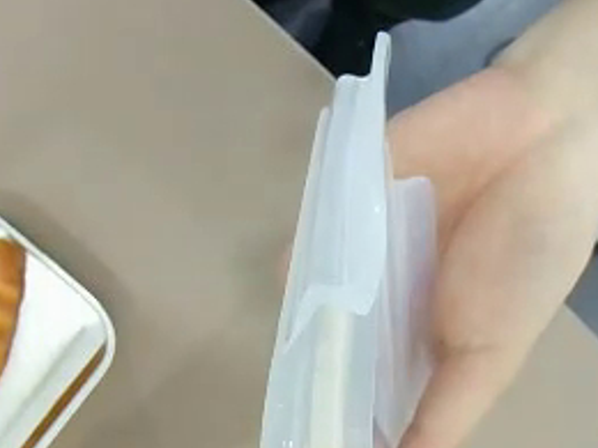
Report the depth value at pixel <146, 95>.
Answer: about 492 mm
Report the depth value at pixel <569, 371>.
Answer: about 485 mm
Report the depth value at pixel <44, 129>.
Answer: about 493 mm
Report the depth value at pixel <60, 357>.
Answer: about 483 mm
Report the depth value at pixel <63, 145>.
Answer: about 492 mm
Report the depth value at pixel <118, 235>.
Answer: about 489 mm
